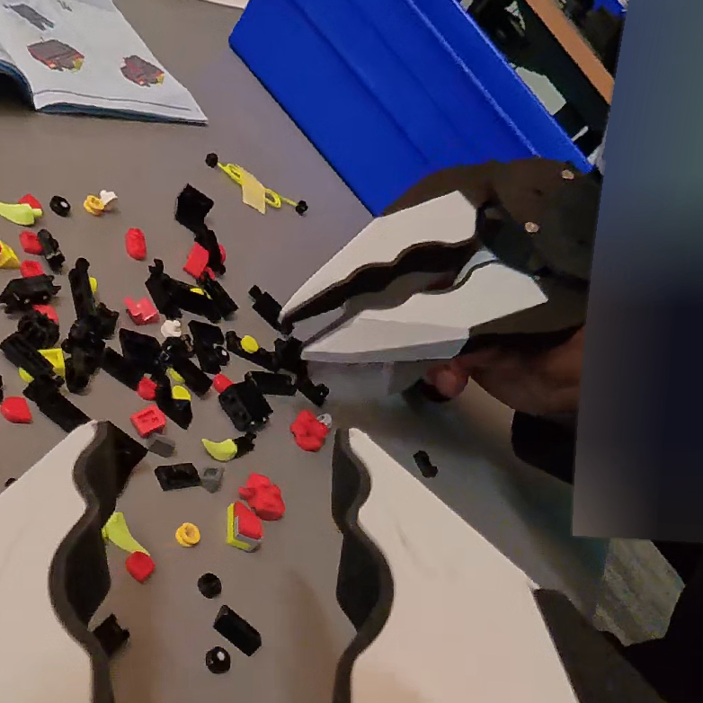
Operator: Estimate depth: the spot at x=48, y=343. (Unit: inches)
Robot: 9.1 inches.
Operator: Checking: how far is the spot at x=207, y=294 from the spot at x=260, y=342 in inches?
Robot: 1.4 inches.
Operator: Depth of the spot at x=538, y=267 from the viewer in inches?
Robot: 13.0 inches.
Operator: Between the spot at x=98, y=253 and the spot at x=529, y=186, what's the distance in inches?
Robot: 7.4 inches.
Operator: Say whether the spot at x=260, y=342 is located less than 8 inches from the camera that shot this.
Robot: No.
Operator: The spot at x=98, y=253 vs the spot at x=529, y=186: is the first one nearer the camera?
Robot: Yes.
